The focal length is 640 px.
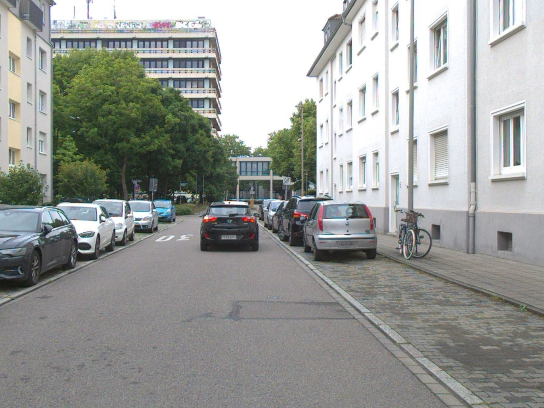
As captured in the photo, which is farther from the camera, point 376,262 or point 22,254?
point 376,262

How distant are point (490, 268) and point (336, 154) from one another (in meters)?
25.3

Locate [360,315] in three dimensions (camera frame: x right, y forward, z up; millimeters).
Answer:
(1191, 8754, -1441)

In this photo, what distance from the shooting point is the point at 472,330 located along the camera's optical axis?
7.77 meters

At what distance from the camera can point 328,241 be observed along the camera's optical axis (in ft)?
53.4

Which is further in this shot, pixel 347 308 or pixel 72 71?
pixel 72 71

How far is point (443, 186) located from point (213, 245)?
6.89 metres

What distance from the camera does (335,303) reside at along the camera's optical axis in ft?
32.1

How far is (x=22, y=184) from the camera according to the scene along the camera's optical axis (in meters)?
29.9

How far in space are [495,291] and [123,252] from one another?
42.9 ft

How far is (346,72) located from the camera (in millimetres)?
34769

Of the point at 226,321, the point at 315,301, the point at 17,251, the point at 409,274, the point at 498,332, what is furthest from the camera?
the point at 409,274

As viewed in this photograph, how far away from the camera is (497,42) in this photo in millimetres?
15389

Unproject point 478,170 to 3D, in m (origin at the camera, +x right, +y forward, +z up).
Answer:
(5.18, 16.35, 0.81)

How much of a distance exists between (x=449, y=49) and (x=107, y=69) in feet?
164

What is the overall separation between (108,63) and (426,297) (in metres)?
57.4

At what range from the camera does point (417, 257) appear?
1606 cm

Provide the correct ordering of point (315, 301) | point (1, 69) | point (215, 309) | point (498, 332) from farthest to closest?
1. point (1, 69)
2. point (315, 301)
3. point (215, 309)
4. point (498, 332)

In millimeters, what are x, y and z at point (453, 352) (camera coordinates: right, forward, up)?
(1882, 6752, -1466)

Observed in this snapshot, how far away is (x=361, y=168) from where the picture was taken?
3086 cm

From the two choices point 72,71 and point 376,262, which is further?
point 72,71

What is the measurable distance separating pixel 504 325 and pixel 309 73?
130 feet

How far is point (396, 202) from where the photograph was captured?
82.9ft
